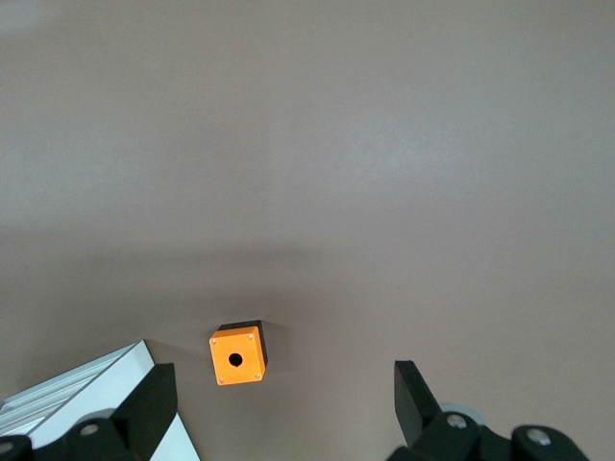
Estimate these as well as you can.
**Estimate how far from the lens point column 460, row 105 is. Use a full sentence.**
From the viewpoint of this photo, point column 460, row 105 is 0.578 m away.

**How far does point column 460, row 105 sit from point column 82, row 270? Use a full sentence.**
Point column 82, row 270 and point column 460, row 105 are 0.688 m apart.

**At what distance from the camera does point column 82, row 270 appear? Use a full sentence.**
Measured from the camera, point column 82, row 270 is 0.642 m away.

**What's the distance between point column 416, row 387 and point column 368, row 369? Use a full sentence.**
The actual distance between point column 416, row 387 and point column 368, row 369 is close to 0.548 m.

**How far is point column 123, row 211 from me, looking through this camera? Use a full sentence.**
Point column 123, row 211 lies at roughly 0.626 m from the camera.

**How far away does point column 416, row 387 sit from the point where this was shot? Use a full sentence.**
Relative to the camera, point column 416, row 387 sits at a depth of 0.124 m.

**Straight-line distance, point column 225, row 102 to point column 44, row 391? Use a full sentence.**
Going straight from point column 225, row 102 to point column 44, row 391 covers 0.548 m.

